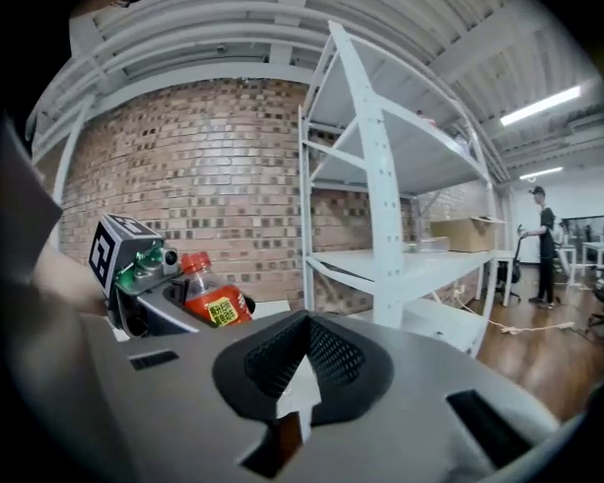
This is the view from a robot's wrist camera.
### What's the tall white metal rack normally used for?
It's used for storing things on its shelves.

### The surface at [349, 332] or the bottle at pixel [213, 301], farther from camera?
Checking the surface at [349, 332] against the bottle at pixel [213, 301], the farther from the camera turns out to be the bottle at pixel [213, 301].

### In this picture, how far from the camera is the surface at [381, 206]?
The surface at [381, 206] appears at a camera distance of 23.7 centimetres.

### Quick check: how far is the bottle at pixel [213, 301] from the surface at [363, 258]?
Taking depth into account, the bottle at pixel [213, 301] and the surface at [363, 258] are 55.5 centimetres apart.

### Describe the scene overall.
It's an indoor workspace seen through a fisheye lens, with a grey gripper in the foreground and a second gripper-like device with black and white markers near some bottles on the left. A white metal shelving unit stands by a brick wall. On the right, a person in dark clothes stands on a wood-look floor.

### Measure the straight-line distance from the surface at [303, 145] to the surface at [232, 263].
From the surface at [303, 145] to the surface at [232, 263] it is 80.1 centimetres.

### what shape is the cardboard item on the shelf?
Rectangular box

